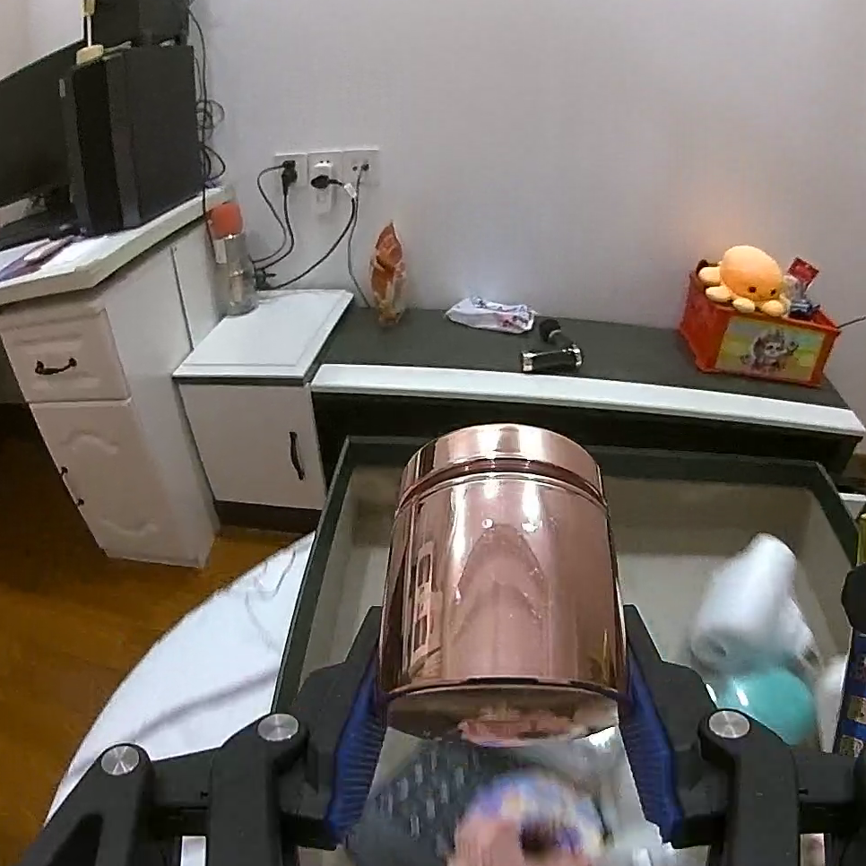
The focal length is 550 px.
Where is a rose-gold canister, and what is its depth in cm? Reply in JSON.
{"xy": [502, 626], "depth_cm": 8.2}
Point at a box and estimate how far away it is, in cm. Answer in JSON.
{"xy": [726, 342], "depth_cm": 109.7}
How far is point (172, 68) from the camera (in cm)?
73.9
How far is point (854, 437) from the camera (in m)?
1.046
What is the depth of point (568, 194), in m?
1.111
